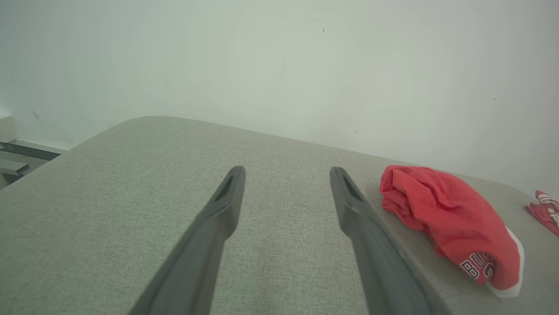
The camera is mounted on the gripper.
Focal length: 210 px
1. Which is the more faraway one, the surface at (141, 222) or the surface at (333, 148)?
That's the surface at (333, 148).
2. Which is the more faraway one, the surface at (342, 285) or the surface at (299, 92)?
That's the surface at (299, 92).
3. Which is the more faraway one, the surface at (106, 52) or the surface at (261, 162)?
That's the surface at (106, 52).
4. More than 1.3 in between the camera and the surface at (388, 262)? Return a boolean.
True
